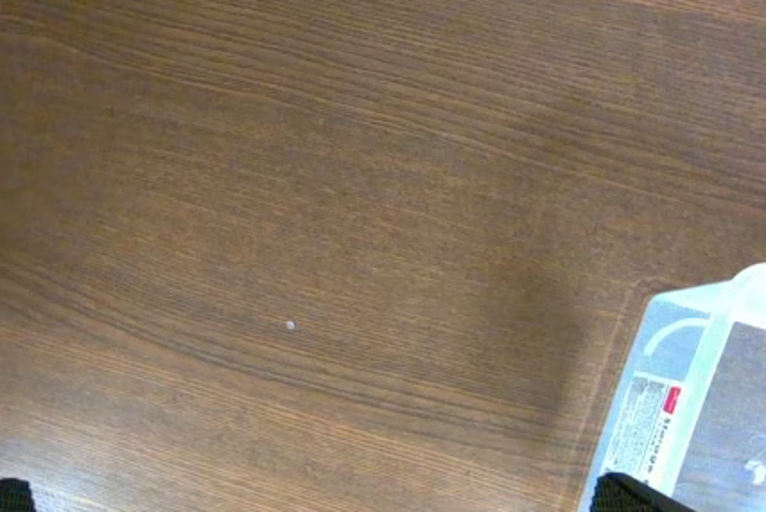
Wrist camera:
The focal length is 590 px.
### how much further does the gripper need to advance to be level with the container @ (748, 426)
approx. 19.0 centimeters

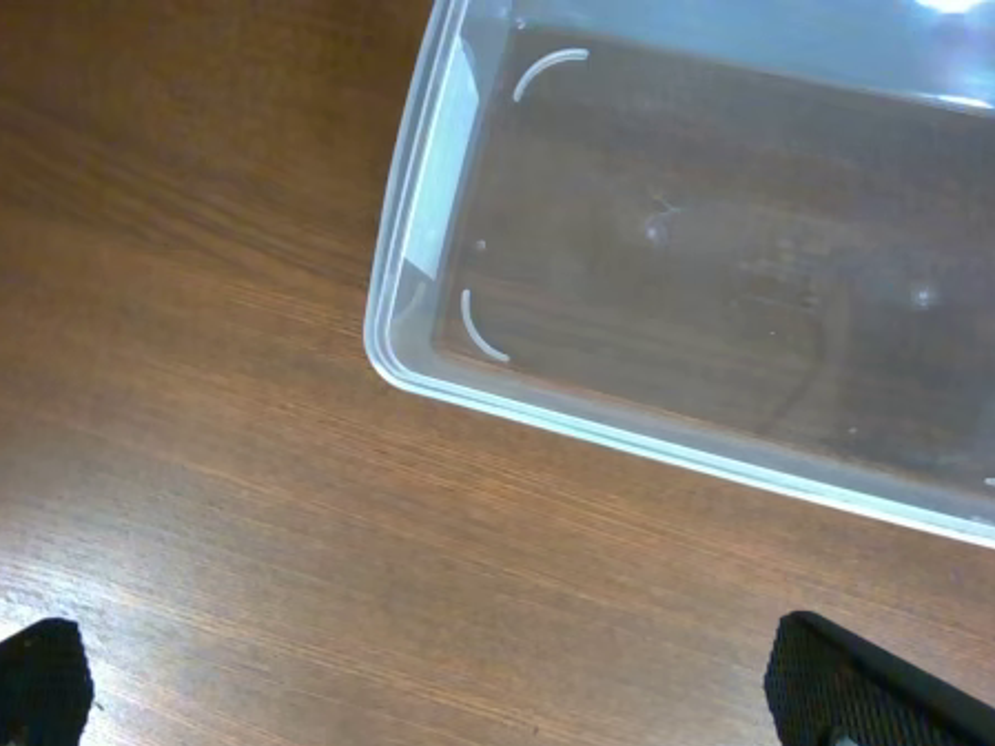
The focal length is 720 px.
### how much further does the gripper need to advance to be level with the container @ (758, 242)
approx. 25.2 centimeters

